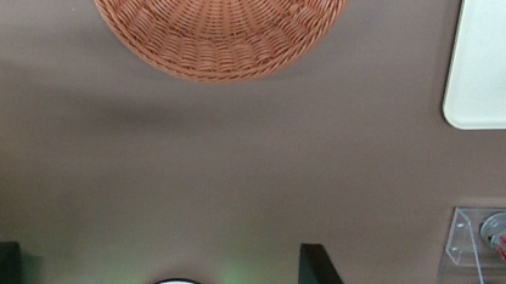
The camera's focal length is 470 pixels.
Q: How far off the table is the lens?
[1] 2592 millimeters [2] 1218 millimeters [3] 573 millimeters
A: [3] 573 millimeters
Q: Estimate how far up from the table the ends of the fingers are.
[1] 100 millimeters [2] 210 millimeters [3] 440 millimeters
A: [3] 440 millimeters
